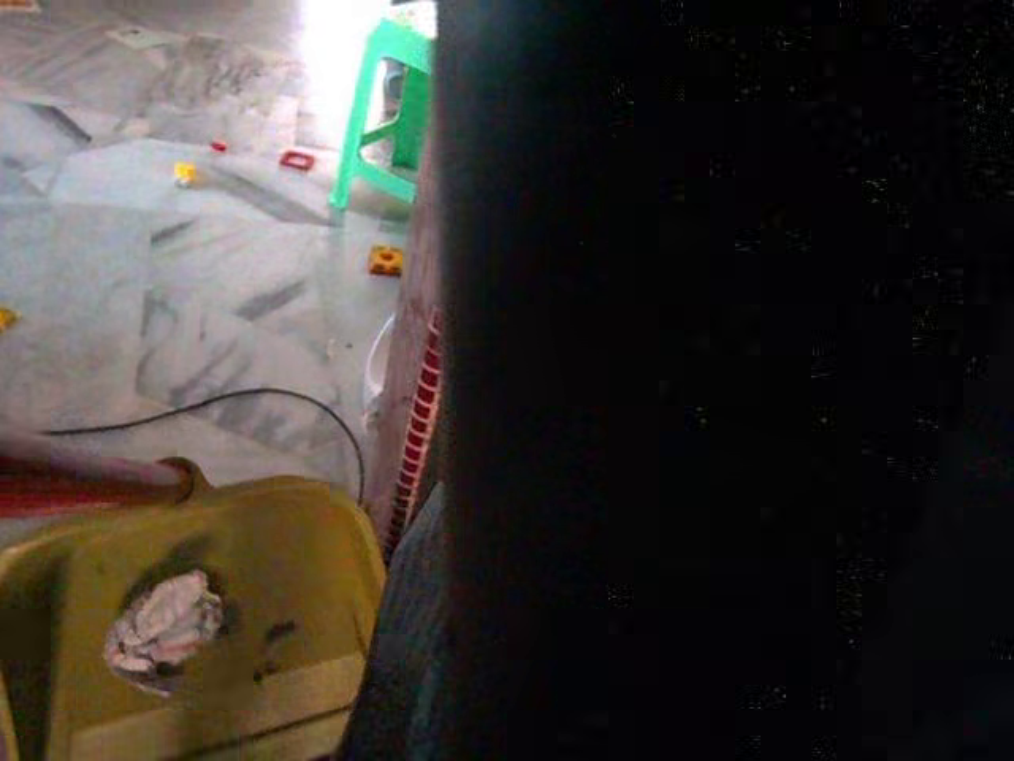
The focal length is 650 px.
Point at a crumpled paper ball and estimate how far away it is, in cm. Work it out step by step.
Location: (163, 623)
Endpoints: (134, 601), (196, 652)
Span in the image = √((196 - 134)² + (652 - 601)²) = 80 px
Physical span ≈ 7.3 cm
Depth = focal length · physical span / span in the image = 650 · 7.3 / 80 = 59.3 cm
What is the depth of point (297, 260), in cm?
124.4
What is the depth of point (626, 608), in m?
0.063
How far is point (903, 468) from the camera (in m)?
0.059
